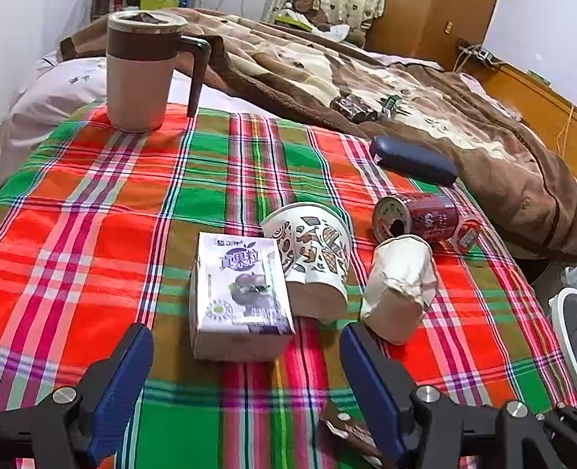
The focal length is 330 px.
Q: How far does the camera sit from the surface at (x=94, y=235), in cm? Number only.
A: 21.2
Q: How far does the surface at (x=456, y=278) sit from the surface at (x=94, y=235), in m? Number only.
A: 0.318
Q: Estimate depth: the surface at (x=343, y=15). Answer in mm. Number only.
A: 2240
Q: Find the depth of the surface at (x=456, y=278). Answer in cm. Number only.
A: 29.4
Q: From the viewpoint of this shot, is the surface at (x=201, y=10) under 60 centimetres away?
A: no
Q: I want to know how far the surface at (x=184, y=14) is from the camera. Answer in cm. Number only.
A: 123.1
